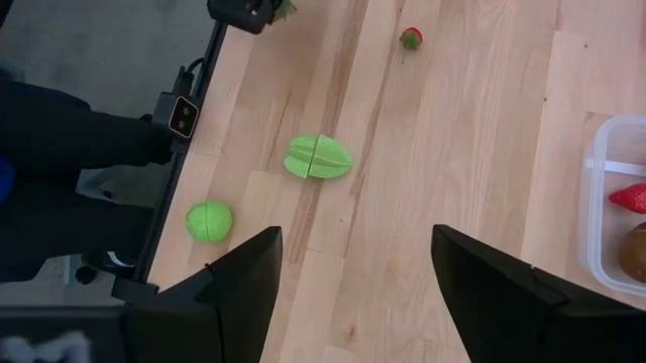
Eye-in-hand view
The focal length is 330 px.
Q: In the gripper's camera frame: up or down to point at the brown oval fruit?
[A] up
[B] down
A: [B]
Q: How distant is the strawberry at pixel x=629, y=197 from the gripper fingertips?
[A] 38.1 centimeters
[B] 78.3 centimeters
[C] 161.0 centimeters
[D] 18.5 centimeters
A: [A]
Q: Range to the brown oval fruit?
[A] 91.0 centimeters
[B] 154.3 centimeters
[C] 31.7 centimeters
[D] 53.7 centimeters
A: [C]
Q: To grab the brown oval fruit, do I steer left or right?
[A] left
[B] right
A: [B]
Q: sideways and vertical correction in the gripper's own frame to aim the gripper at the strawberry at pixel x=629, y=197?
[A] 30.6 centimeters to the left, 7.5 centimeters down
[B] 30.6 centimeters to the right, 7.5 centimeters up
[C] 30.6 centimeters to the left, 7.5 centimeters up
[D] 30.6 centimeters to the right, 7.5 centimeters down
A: [D]
